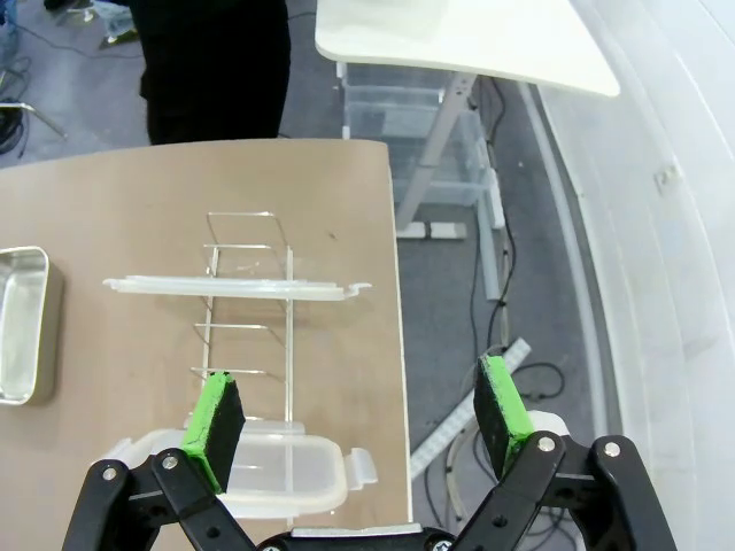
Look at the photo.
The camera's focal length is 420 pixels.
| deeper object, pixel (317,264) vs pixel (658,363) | pixel (658,363) |
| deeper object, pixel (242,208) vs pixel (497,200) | pixel (497,200) |
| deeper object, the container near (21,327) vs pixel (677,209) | pixel (677,209) |
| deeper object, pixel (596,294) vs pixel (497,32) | pixel (596,294) |
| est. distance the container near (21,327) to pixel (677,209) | 61 inches |
